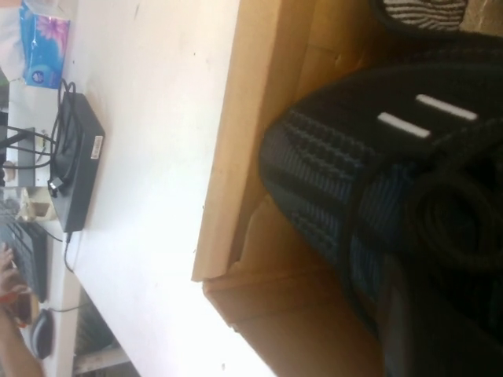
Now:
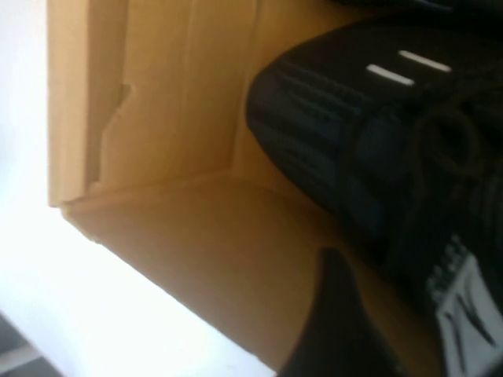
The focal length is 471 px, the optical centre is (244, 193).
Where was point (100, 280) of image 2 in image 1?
[206, 317]
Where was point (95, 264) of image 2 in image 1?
[204, 300]
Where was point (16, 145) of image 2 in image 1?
[150, 173]
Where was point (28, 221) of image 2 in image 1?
[149, 243]
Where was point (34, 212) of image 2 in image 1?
[156, 237]
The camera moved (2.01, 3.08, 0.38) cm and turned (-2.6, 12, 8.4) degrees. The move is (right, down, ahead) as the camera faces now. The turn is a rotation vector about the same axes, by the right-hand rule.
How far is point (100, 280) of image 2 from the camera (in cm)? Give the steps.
Same point in image 1: (206, 317)
Lens distortion: small
Corrected for the turn = (206, 317) rotated by (2.6, -12, -8.4) degrees = (123, 310)
Disparity in y = 310 - 280 = 30 px
Pixels from centre = 310 - 193 = 117 px
Depth = (focal length * move down - pixels from centre * move ahead) / disparity = (471 * 3.08 - 117 * 0.38) / 30 = (1450.68 - 44.46) / 30 = 1406.22 / 30 = 46.9 cm
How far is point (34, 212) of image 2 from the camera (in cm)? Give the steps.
Same point in image 1: (156, 237)
Lens distortion: small
Corrected for the turn = (156, 237) rotated by (2.6, -12, -8.4) degrees = (56, 238)
Disparity in y = 238 - 212 = 26 px
Pixels from centre = 238 - 193 = 45 px
Depth = (focal length * move down - pixels from centre * move ahead) / disparity = (471 * 3.08 - 45 * 0.38) / 26 = (1450.68 - 17.1) / 26 = 1433.58 / 26 = 55.1 cm
